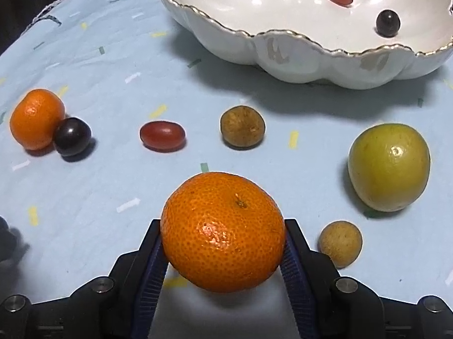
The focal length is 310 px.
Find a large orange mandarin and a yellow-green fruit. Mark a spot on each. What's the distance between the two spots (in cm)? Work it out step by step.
Large orange mandarin: at (223, 231), depth ≈ 9.2 cm
Yellow-green fruit: at (388, 157), depth ≈ 13.4 cm
Difference in the image plane ≈ 8.3 cm
Depth difference = 13.4 - 9.2 = 4.2 cm
Straight-line distance = sqrt(difference in the image plane^2 + depth difference^2) = sqrt(8.3^2 + 4.2^2) = 9.3 cm
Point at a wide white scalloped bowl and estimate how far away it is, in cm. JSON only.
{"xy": [256, 2], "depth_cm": 31.0}
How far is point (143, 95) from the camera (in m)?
0.228
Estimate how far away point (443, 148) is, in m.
0.181
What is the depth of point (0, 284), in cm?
13.1
